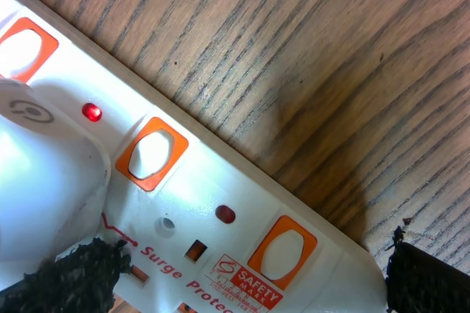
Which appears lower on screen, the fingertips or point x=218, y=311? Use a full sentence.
Point x=218, y=311 is lower in the frame.
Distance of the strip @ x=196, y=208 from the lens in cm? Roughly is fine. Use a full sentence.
The distance between the lens and the strip @ x=196, y=208 is 9 cm.
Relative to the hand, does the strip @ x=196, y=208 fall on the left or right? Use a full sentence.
Compared with the jaws, the strip @ x=196, y=208 is off to the left.
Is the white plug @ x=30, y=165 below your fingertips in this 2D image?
No.
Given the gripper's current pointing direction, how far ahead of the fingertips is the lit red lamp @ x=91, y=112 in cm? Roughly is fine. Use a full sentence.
Looking down the gripper's axis, the fingertips are behind the lit red lamp @ x=91, y=112 by 2 cm.
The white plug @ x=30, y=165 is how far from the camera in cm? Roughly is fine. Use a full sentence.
Along the camera's viewing axis, the white plug @ x=30, y=165 is 6 cm out.
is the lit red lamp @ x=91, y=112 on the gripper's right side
no
